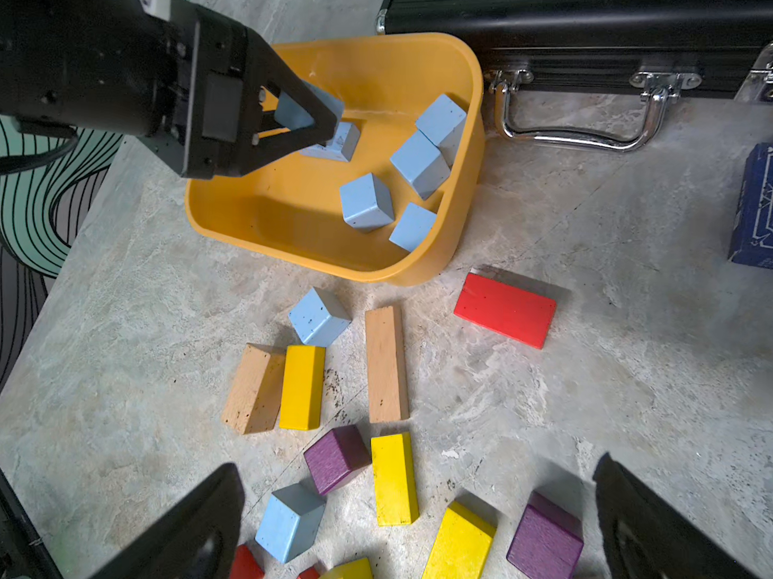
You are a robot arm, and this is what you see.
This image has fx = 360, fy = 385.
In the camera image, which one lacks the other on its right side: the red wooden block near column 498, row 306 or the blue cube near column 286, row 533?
The red wooden block.
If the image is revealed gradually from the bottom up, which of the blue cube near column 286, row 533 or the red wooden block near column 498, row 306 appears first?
The blue cube.
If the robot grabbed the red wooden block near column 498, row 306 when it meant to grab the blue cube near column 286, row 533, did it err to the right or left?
Right.
